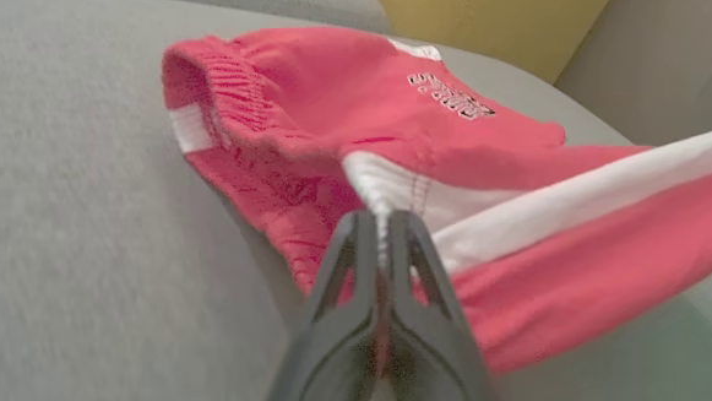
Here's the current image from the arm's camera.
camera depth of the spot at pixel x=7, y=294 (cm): 16.8
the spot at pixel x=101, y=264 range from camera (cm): 18.8
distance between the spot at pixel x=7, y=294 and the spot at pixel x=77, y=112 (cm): 9.6
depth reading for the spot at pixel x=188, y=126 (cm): 23.7
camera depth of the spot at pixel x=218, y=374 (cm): 17.7
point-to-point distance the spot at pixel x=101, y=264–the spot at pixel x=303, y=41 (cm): 11.2
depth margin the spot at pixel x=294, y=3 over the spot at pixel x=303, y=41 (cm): 40.6
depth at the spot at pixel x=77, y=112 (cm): 24.0
